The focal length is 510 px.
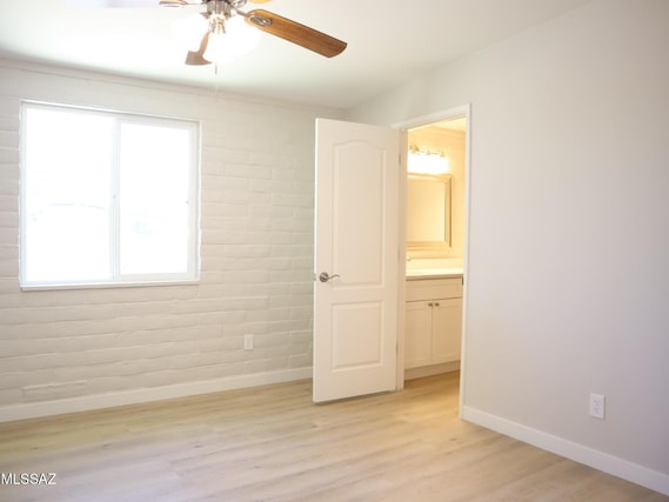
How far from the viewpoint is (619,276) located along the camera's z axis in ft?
8.36

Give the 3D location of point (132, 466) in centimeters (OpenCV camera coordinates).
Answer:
(-107, 113, 266)

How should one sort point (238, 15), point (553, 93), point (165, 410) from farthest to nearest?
point (165, 410)
point (553, 93)
point (238, 15)

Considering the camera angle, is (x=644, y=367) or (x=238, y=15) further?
(x=644, y=367)

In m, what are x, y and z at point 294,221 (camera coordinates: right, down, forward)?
(-0.35, -0.26, 4.47)

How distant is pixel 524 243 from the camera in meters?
3.01

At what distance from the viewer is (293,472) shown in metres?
2.59

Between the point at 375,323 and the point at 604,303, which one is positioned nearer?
the point at 604,303

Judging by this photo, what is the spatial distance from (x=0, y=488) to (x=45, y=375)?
115 centimetres

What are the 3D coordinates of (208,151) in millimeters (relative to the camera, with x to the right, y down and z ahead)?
(-1002, -795, 4025)

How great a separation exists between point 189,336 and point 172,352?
17cm

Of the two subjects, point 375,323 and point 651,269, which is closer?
point 651,269

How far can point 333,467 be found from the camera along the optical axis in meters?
2.65

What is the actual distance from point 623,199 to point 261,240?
2705mm

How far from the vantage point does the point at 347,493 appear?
237cm

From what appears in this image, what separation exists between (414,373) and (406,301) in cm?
68

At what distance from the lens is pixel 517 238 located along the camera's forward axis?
10.0ft

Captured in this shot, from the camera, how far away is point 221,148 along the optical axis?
4080 mm

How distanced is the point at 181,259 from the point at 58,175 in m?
1.05

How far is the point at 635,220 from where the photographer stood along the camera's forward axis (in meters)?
2.48

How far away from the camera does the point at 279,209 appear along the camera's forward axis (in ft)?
14.4

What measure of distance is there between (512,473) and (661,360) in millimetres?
904

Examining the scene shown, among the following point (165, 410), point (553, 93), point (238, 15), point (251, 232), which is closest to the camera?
point (238, 15)
